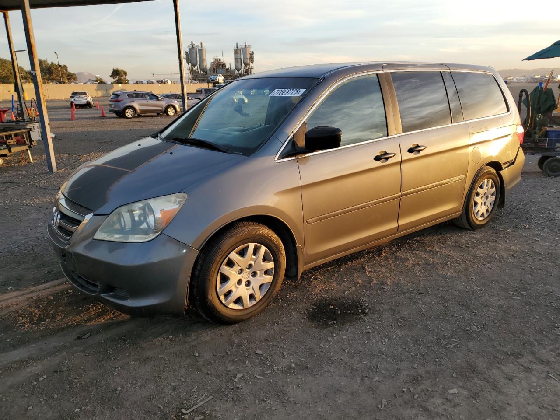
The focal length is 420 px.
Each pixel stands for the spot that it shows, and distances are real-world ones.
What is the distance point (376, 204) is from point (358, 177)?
341 millimetres

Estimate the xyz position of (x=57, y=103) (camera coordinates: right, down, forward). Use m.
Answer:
(-22.95, -10.92, 43.19)

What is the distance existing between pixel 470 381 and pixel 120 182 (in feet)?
8.73

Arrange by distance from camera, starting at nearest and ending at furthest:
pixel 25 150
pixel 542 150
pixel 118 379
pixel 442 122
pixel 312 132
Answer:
pixel 118 379 < pixel 312 132 < pixel 442 122 < pixel 542 150 < pixel 25 150

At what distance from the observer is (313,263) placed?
11.5ft

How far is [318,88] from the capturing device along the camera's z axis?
135 inches

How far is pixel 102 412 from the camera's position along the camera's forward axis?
2346mm

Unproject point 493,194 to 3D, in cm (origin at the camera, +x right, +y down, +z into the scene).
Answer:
(254, -18, 499)

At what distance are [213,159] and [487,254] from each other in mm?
3033

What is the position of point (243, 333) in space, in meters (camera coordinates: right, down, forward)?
(-0.26, 0.90, 3.07)

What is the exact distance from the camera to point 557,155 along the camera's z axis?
7.82 m

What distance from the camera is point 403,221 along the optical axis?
4020 mm

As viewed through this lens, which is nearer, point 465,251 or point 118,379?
point 118,379

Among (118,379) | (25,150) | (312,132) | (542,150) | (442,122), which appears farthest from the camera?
(25,150)

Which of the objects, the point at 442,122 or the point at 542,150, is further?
the point at 542,150

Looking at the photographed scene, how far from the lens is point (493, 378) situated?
2.54 metres

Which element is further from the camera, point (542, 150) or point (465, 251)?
point (542, 150)

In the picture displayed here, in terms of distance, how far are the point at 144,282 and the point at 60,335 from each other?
928mm

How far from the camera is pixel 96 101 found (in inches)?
1816

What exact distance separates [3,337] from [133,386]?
4.02 feet

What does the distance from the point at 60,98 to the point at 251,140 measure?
2307 inches

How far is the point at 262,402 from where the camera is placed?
2.40 meters

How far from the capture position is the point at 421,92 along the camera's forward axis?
410 centimetres
